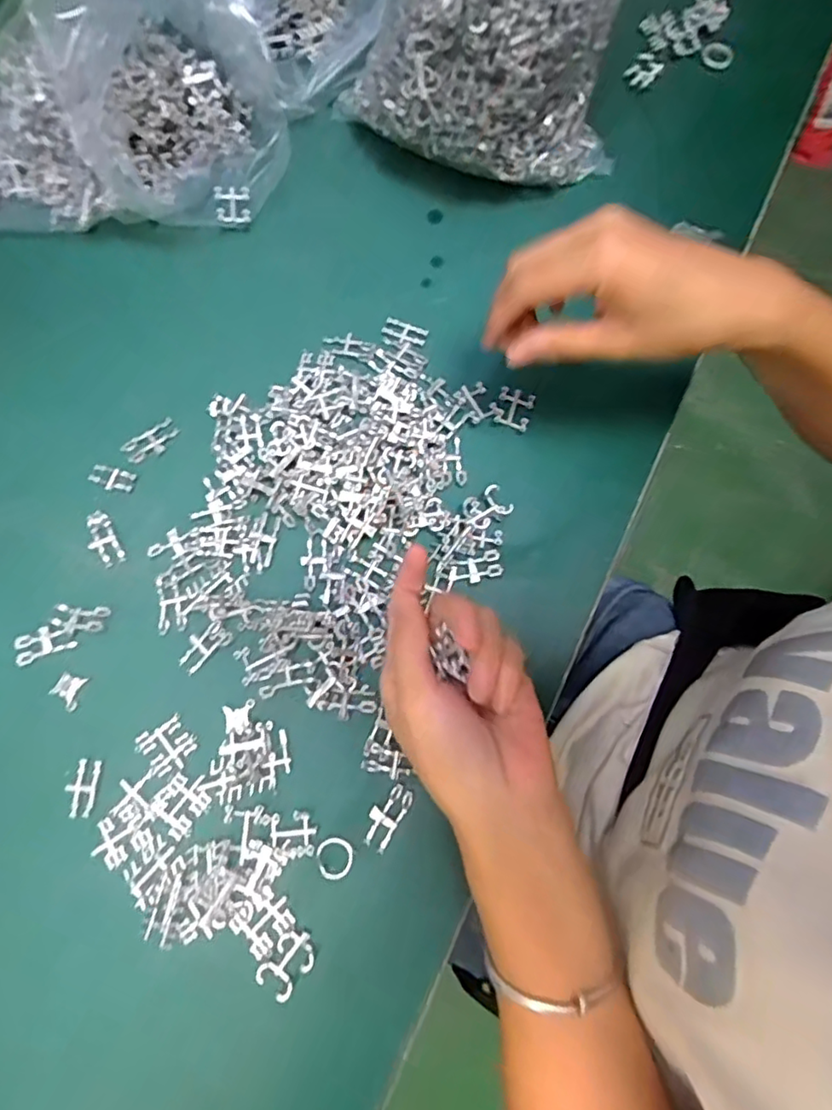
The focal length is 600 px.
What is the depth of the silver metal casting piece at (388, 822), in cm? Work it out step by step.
Opposite edges: (404, 785), (366, 846)
Real size ≈ 3.9 cm
Apparent size = √((404 − 366)² + (846 − 785)²) = 72 px
Depth = focal length × real size / apparent size = 600 × 3.9 / 72 = 32.5 cm
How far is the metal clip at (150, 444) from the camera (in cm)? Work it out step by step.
Opposite edges: (126, 458), (177, 428)
Real size ≈ 3.8 cm
Apparent size = √((177 − 126)² + (458 − 428)²) = 59 px
Depth = focal length × real size / apparent size = 600 × 3.8 / 59 = 38.6 cm
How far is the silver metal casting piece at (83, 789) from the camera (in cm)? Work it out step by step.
Opposite edges: (87, 758), (75, 819)
Real size ≈ 3.4 cm
Apparent size = √((87 − 75)² + (819 − 758)²) = 62 px
Depth = focal length × real size / apparent size = 600 × 3.4 / 62 = 32.9 cm
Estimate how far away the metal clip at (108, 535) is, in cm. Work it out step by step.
Opposite edges: (90, 514), (113, 566)
Real size ≈ 3.5 cm
Apparent size = √((113 − 90)² + (566 − 514)²) = 57 px
Depth = focal length × real size / apparent size = 600 × 3.5 / 57 = 36.8 cm
